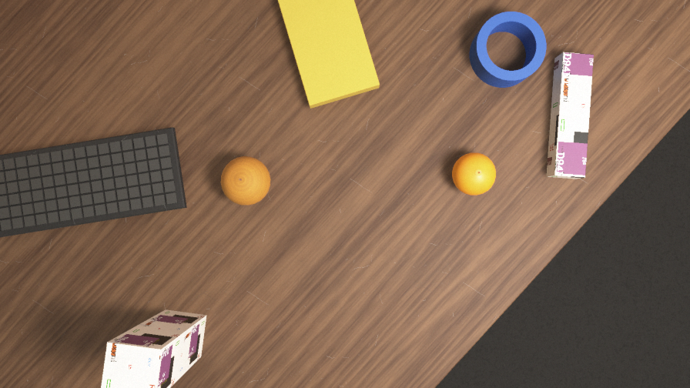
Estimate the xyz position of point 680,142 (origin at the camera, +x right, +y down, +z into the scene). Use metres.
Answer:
(0.992, -0.154, 1.558)

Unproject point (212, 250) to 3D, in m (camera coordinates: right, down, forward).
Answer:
(-0.212, 0.091, 0.846)

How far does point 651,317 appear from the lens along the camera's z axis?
1546 mm

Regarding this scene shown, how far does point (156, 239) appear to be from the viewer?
847mm

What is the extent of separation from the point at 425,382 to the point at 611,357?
0.980m

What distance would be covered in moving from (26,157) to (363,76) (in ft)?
1.805

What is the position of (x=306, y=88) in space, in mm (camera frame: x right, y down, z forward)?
(-61, -165, 825)

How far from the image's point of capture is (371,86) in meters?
0.825

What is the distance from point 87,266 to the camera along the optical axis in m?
0.847

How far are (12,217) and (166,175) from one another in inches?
10.03

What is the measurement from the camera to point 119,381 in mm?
638

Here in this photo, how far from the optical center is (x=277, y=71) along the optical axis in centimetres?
85.2

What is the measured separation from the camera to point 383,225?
0.844 m

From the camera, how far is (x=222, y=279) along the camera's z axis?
0.845 m

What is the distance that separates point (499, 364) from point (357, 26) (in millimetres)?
1136

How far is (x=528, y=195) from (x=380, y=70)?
311 millimetres

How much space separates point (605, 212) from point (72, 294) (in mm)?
1405

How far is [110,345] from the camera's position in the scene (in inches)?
25.17
